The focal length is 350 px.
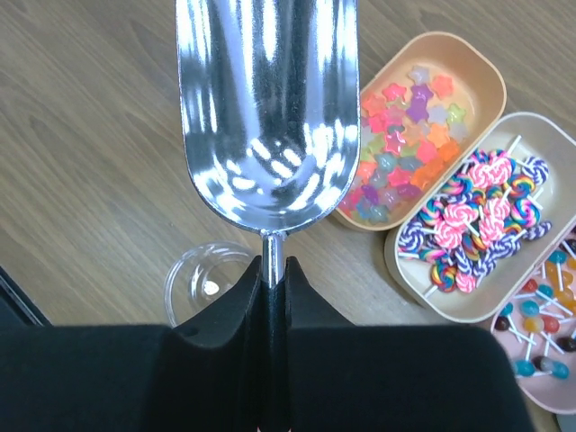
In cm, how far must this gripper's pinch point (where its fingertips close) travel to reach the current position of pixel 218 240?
18.7

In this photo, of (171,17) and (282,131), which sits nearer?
(282,131)

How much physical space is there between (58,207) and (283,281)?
11.99 inches

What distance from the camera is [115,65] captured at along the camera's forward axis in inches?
13.57

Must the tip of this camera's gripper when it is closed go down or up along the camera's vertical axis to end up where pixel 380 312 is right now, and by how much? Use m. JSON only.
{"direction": "down", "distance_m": 0.066}

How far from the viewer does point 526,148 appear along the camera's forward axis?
0.33m

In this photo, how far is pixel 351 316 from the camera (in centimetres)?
32.0

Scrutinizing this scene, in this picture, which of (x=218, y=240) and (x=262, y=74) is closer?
(x=262, y=74)

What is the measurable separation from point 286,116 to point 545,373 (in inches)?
13.39

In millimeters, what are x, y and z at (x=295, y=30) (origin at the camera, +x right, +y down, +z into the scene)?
(2, -55, 103)

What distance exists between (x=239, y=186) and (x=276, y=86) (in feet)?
0.10

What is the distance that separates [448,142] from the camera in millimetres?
328

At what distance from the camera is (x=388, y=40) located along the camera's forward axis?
35.2 cm

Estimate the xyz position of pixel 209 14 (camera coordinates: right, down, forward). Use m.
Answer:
(-0.023, -0.058, 0.099)

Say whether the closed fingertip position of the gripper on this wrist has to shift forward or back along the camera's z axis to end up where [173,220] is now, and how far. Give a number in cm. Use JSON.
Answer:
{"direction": "forward", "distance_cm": 17.9}

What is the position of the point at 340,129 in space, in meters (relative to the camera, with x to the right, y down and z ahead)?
(0.016, -0.028, 0.110)

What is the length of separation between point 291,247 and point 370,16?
0.810 ft

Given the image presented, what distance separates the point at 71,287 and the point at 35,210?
0.266 ft

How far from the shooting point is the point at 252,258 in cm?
32.4

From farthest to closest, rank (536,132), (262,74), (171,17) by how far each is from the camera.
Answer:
(171,17) → (536,132) → (262,74)

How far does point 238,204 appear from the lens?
112 mm

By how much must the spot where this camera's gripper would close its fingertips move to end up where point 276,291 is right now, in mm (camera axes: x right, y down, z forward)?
(2, 2, -43)

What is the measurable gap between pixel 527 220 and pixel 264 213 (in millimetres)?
300

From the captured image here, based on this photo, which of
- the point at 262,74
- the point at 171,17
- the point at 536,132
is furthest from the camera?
the point at 171,17

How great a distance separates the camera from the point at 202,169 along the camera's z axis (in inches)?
4.34

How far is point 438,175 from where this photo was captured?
0.31m

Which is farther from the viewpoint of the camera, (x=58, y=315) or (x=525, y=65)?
(x=525, y=65)
